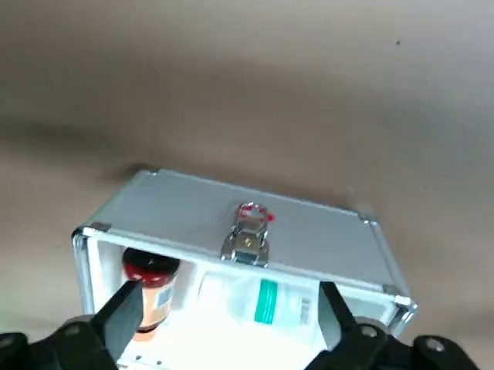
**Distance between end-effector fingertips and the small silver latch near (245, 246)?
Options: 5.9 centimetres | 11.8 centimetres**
5.9 centimetres

